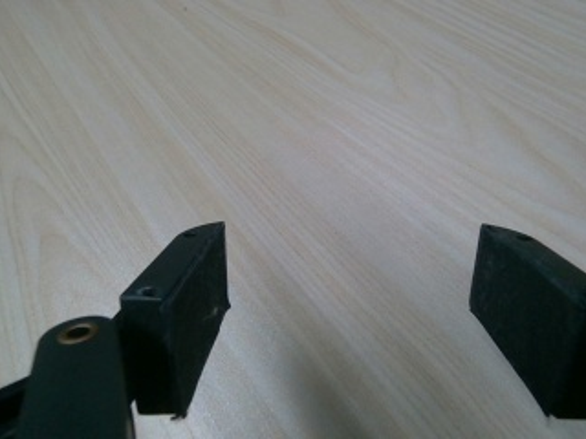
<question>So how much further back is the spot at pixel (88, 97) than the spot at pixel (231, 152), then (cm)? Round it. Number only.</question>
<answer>4</answer>
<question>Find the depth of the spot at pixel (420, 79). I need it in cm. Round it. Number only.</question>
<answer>19</answer>
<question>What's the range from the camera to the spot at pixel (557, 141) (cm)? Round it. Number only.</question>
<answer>16</answer>
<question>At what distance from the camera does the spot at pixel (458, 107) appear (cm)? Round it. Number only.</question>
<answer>18</answer>
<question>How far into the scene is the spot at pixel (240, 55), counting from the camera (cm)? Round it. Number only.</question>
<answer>22</answer>
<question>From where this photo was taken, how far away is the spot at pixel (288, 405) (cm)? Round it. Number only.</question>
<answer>12</answer>
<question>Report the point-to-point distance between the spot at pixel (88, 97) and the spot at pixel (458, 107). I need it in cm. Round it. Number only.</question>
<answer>19</answer>
